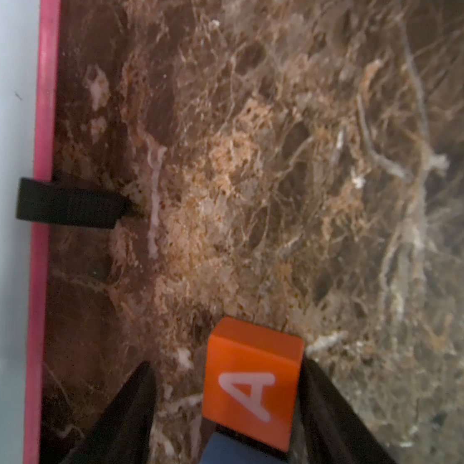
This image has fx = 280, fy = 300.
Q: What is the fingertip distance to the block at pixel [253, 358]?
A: Looks like 15 mm.
